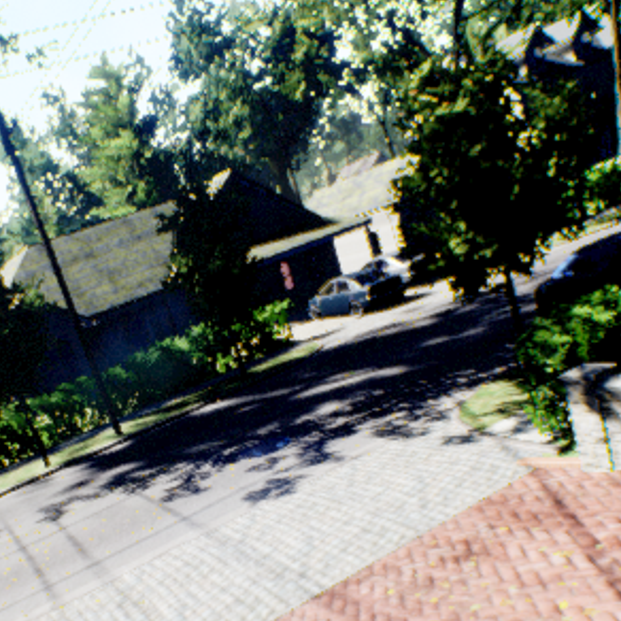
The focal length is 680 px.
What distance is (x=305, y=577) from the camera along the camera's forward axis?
8.57 metres

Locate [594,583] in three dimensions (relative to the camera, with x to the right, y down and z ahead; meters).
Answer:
(2.54, 2.49, 6.42)

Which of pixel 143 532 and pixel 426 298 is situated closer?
pixel 143 532

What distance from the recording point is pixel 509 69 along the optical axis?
42.7ft

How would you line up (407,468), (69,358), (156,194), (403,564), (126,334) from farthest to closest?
(156,194) > (126,334) > (69,358) > (407,468) > (403,564)

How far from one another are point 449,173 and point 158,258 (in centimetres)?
2501

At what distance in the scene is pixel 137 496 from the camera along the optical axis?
13.8 m

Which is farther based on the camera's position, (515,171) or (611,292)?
(515,171)

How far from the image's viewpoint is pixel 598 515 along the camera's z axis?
7.90 m

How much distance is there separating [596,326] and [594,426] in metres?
1.74

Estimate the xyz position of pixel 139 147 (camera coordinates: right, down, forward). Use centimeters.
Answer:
(-1684, -1567, 6822)

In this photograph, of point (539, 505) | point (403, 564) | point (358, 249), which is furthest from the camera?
point (358, 249)

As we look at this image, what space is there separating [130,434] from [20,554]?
736 cm

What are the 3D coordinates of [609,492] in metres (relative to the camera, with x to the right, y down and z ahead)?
(3.40, 2.15, 8.47)

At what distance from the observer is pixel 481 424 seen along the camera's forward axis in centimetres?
1230

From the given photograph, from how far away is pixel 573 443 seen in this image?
34.4 ft

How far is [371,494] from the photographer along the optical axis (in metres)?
10.6

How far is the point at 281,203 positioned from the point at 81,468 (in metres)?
23.3

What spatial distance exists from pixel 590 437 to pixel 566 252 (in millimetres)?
20224

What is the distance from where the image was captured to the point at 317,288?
130 feet

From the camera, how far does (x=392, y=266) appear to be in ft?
104

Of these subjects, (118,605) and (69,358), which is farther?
(69,358)

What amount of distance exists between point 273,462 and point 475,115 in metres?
7.03
